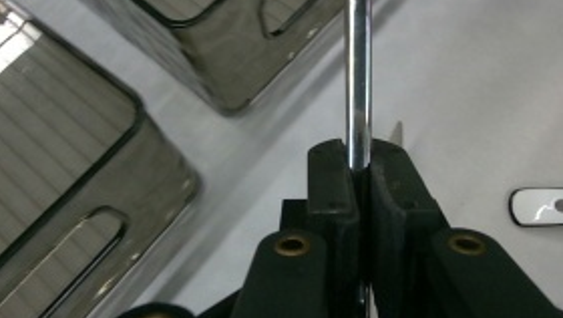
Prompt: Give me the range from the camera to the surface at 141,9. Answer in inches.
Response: 6.3 in

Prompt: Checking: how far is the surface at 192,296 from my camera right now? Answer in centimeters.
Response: 19.7 cm

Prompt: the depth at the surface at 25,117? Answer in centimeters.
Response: 23.8 cm

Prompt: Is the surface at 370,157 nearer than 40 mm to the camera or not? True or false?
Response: false

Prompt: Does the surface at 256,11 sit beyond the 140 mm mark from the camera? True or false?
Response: true

